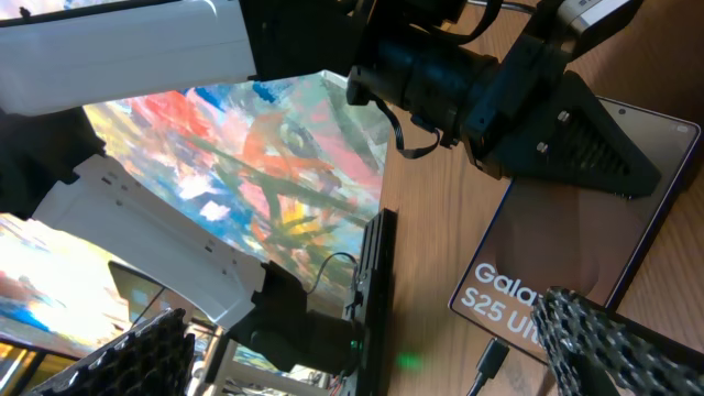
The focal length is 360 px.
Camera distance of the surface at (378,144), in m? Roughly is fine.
Approx. 0.95 m.
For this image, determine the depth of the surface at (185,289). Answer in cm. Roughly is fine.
Approx. 33 cm.
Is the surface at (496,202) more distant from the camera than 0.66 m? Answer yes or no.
No.
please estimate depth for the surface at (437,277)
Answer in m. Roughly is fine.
Approx. 0.37 m.
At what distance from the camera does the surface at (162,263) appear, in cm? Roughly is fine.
Approx. 32 cm.
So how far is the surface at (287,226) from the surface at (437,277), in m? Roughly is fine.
Approx. 1.00 m.
